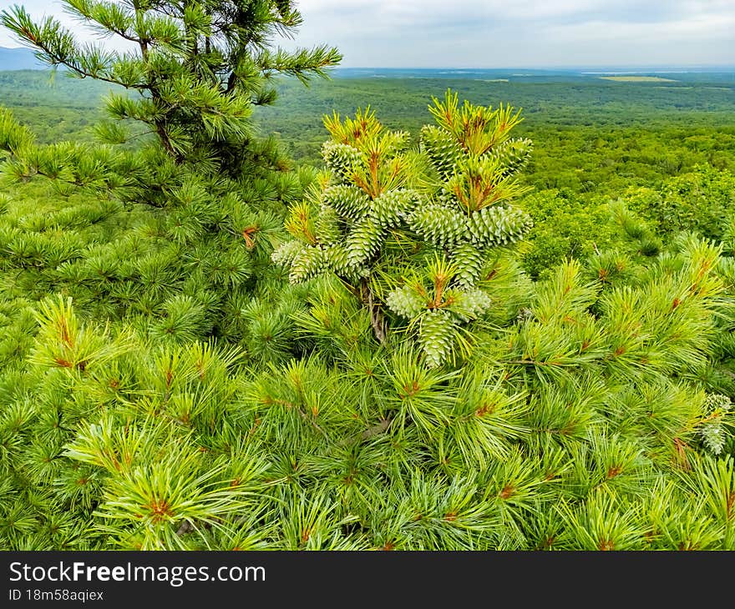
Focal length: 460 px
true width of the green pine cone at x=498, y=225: 76 millimeters
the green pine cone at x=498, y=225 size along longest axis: 120 millimeters
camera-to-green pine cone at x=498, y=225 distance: 872 millimeters
